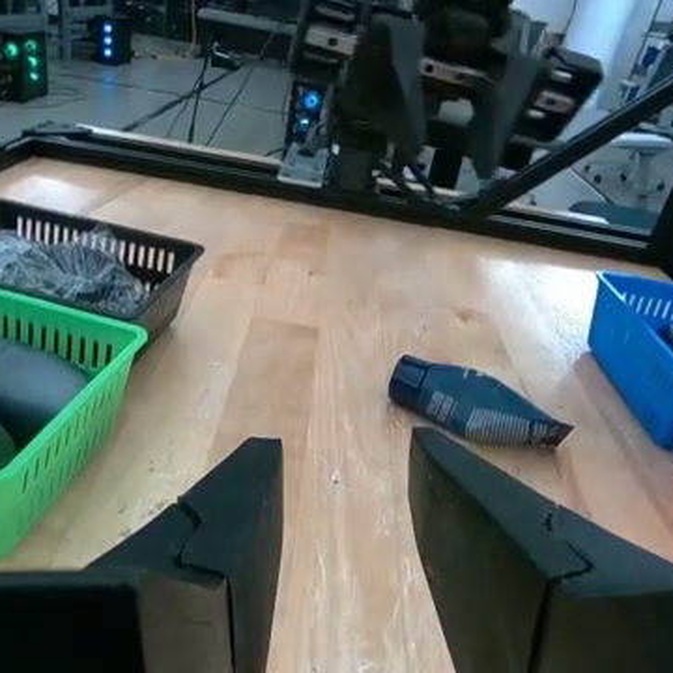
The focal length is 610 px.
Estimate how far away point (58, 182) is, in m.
0.616
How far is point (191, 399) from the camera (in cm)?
33.9
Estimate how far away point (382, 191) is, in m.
0.679
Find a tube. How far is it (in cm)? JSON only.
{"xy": [479, 404], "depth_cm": 33.5}
